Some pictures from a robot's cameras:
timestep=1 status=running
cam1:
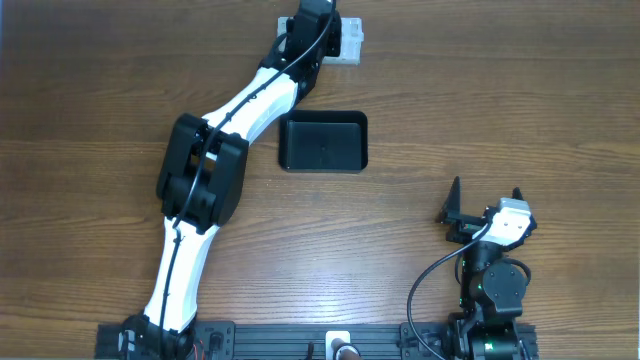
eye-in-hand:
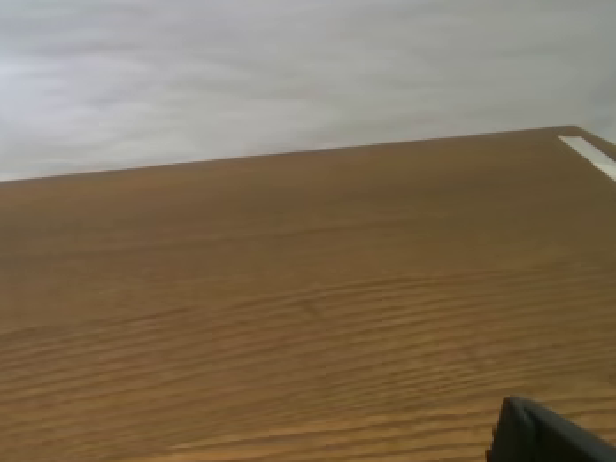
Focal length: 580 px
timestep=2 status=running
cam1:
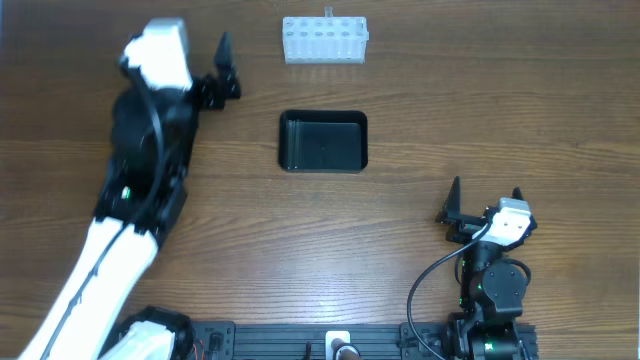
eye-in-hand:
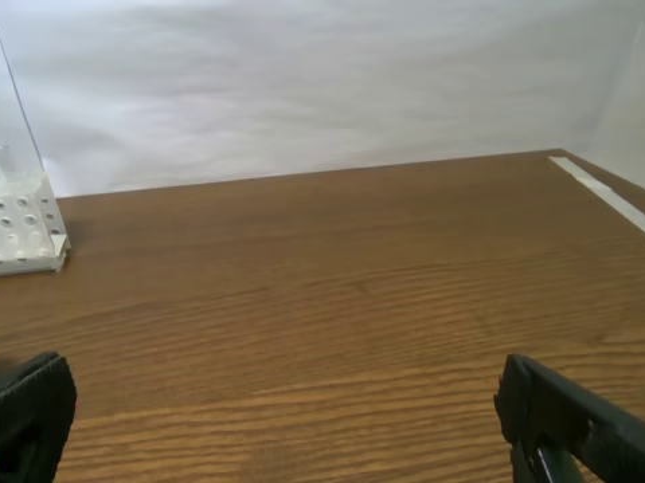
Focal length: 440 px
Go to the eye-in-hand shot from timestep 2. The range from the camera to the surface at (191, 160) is 597 millimetres.
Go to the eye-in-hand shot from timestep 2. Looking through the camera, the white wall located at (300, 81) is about 577 millimetres away.
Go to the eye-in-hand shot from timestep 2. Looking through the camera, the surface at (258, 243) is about 478 millimetres away.
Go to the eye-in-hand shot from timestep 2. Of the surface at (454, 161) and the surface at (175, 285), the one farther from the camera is the surface at (454, 161).
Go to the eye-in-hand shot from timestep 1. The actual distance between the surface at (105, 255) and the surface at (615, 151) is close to 565 millimetres.
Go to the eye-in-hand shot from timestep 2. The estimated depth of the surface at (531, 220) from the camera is 528 millimetres.
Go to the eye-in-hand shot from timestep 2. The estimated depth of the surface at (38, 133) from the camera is 530 millimetres.
